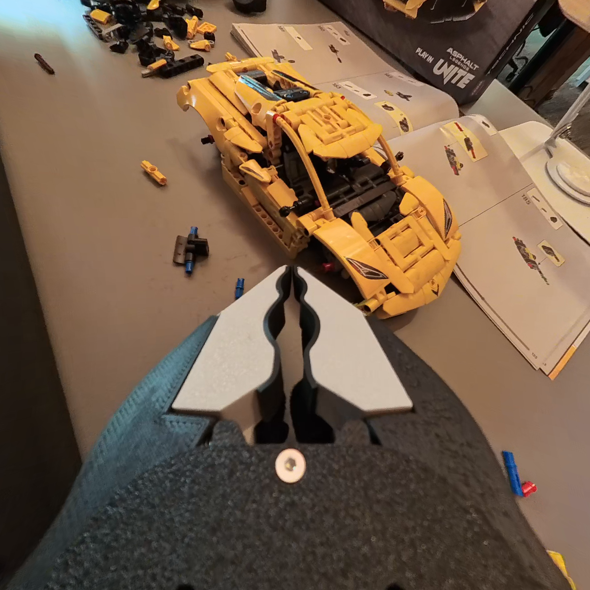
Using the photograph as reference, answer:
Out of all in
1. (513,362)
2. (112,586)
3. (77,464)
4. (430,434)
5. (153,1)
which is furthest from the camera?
(153,1)

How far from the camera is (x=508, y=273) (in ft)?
0.784

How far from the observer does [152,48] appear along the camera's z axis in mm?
272

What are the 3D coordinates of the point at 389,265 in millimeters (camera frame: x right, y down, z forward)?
(64, -20, 168)

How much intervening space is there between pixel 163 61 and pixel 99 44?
78 millimetres

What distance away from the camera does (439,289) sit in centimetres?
18.3

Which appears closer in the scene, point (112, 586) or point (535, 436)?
point (112, 586)

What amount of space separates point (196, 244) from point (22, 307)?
0.102 m

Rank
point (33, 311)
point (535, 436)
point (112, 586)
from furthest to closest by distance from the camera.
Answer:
point (535, 436) > point (33, 311) > point (112, 586)

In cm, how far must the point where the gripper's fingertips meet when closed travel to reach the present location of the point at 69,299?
14.5

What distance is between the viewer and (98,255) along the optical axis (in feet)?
0.571

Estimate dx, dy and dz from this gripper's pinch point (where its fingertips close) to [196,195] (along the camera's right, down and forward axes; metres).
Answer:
(-0.084, -0.070, 0.059)

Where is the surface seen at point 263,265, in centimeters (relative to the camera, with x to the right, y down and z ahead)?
(-2.5, -2.4, 19.6)

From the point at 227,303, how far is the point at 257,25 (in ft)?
1.307

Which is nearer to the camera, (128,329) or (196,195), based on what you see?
(128,329)

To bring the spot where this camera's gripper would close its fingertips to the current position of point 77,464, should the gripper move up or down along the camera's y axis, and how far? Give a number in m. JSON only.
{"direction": "down", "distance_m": 0.100}

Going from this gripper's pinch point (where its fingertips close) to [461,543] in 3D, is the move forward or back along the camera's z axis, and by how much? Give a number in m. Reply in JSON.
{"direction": "back", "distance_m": 0.112}

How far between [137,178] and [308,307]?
0.201 meters

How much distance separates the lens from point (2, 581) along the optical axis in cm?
9.5

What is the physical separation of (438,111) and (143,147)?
34.1 cm

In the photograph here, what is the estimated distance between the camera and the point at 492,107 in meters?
0.380

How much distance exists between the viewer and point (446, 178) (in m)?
0.261

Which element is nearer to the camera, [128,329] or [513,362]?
[128,329]

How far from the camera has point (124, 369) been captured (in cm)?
14.8

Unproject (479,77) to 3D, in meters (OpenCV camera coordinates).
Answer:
(0.245, -0.289, 0.329)

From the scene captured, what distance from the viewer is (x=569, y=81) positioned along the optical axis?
2.325m

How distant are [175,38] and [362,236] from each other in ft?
1.170
